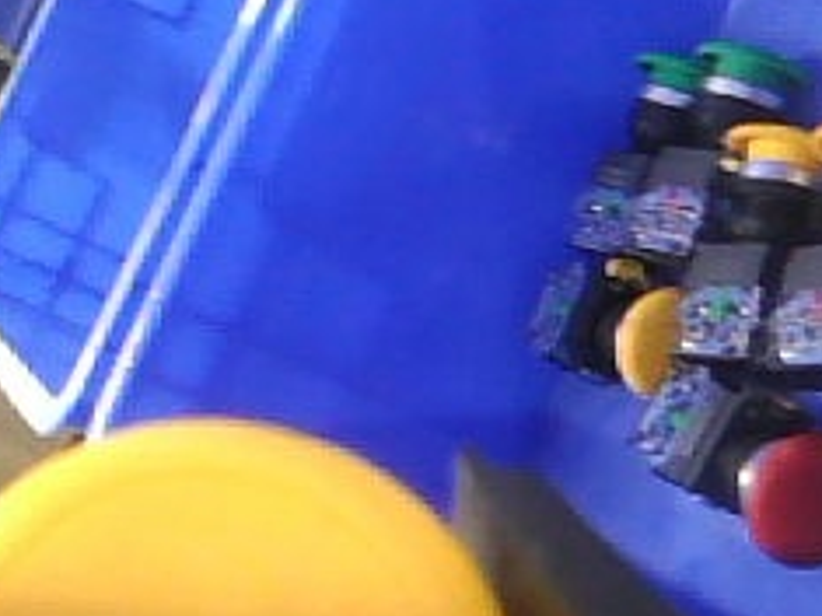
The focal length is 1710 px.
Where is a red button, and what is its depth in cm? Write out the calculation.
Location: (813, 484)
Endpoints: (811, 432), (811, 565)
Size in the image = 565 - 432 = 133 px
Real size ~ 3.6 cm
Depth = focal length * real size / size in the image = 1710 * 3.6 / 133 = 46.3 cm
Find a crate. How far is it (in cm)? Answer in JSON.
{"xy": [43, 246], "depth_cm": 111.1}
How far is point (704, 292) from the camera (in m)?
0.550
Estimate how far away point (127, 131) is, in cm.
112.1
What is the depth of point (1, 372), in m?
0.814
